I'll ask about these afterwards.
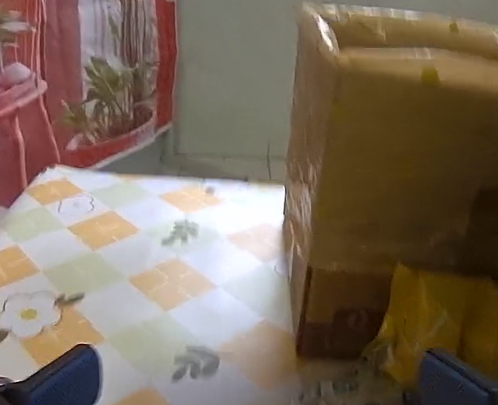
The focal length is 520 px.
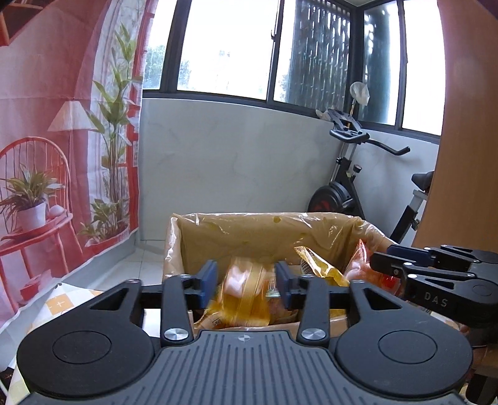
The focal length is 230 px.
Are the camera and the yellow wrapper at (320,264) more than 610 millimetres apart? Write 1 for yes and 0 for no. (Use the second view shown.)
0
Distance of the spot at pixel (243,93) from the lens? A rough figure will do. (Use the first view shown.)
Approx. 1748 millimetres.
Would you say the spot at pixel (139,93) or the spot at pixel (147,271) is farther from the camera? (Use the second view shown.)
The spot at pixel (147,271).
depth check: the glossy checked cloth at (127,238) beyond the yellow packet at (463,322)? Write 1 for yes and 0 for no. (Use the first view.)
1
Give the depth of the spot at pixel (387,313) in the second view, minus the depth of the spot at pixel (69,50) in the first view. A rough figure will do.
-1060 millimetres.
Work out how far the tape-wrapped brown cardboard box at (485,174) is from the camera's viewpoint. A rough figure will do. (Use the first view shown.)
Approx. 287 millimetres.
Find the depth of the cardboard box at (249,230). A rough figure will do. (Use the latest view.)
Approx. 310 millimetres.
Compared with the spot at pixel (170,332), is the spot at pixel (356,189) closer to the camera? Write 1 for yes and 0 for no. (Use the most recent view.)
0
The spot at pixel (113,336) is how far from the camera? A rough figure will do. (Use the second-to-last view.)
Approx. 378 millimetres.
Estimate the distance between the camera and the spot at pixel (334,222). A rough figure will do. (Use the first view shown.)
Approx. 307 millimetres.
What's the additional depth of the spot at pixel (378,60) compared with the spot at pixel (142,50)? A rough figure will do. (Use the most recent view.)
Approx. 440 millimetres.
